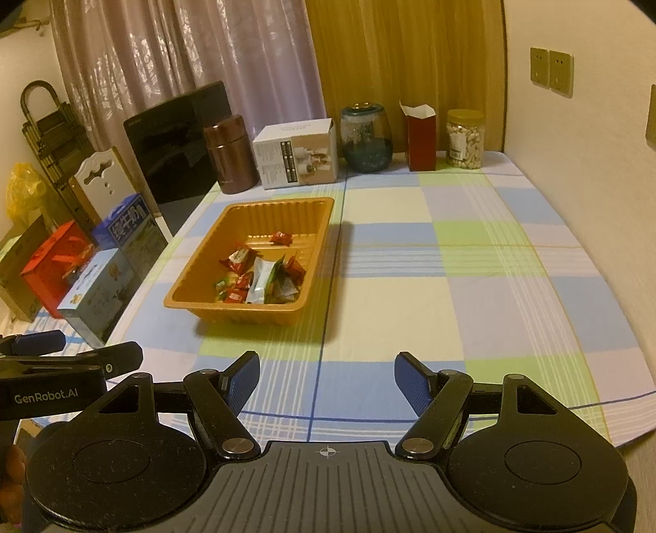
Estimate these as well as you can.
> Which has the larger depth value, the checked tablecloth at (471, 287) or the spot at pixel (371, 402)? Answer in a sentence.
In this photo, of the checked tablecloth at (471, 287) and the spot at pixel (371, 402), the more distant one is the checked tablecloth at (471, 287).
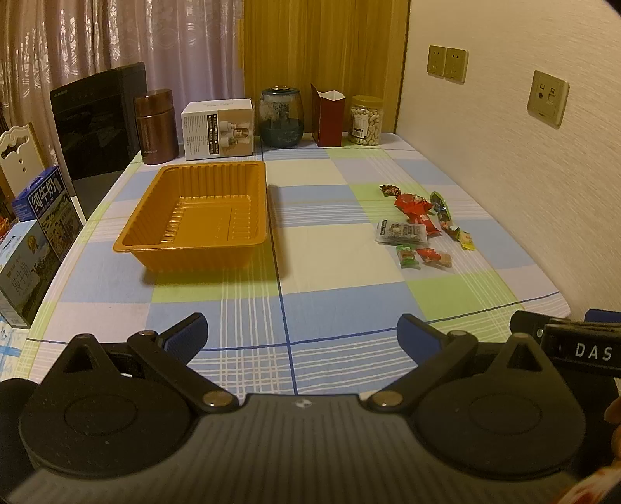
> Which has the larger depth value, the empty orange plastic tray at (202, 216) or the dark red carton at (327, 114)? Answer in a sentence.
In this photo, of the empty orange plastic tray at (202, 216) and the dark red carton at (327, 114), the more distant one is the dark red carton.
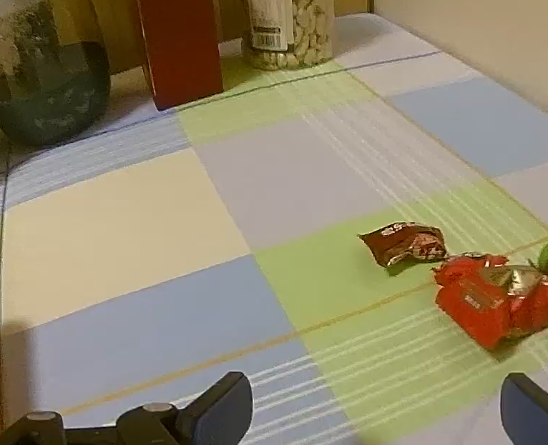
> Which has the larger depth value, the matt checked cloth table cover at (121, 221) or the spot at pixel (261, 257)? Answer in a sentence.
In this photo, of the matt checked cloth table cover at (121, 221) and the spot at pixel (261, 257), the more distant one is the matt checked cloth table cover at (121, 221).
